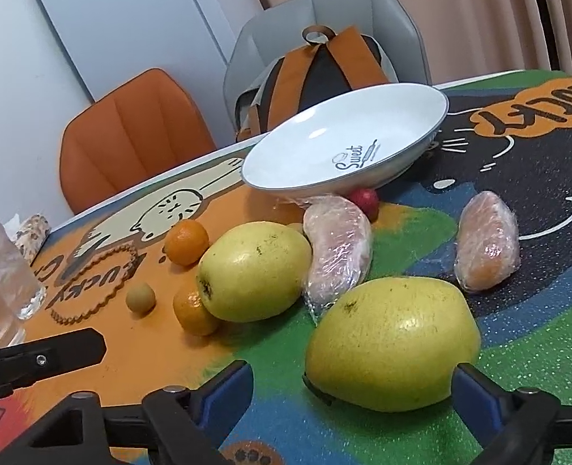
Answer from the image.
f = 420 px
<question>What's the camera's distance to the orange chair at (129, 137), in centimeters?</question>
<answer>119.1 centimeters.</answer>
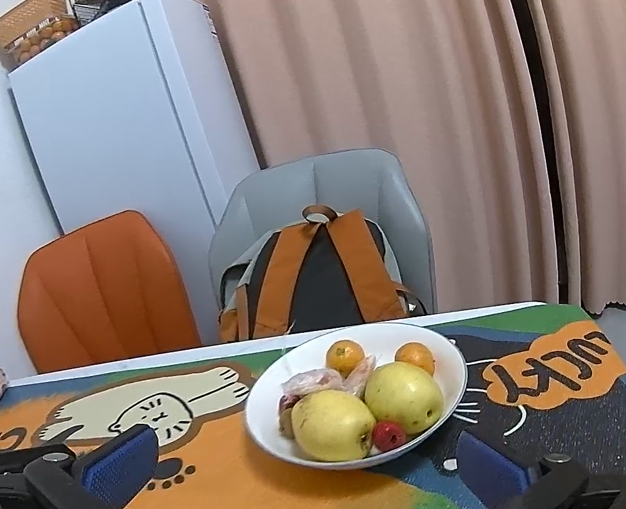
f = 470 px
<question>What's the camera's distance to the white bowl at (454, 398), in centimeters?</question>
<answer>35.2 centimeters.</answer>
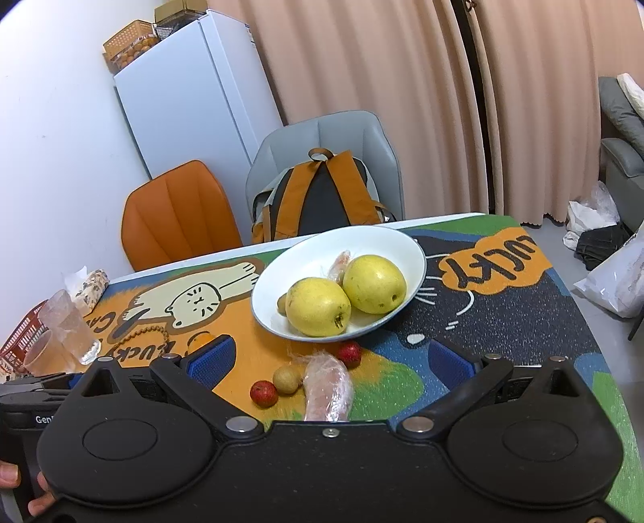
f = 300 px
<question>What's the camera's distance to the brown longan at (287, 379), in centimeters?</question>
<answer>25.8 centimeters.</answer>
